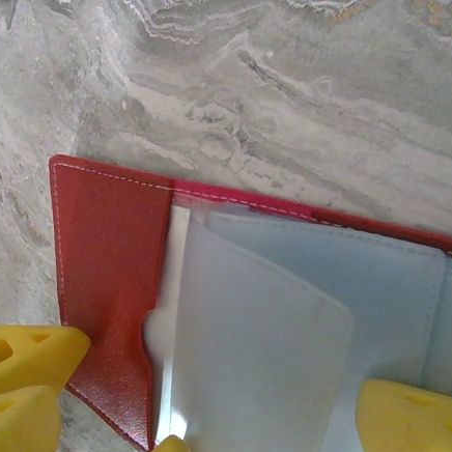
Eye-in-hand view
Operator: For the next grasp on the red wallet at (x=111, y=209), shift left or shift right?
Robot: Left
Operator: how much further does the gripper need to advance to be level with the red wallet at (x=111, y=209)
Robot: 6.1 cm
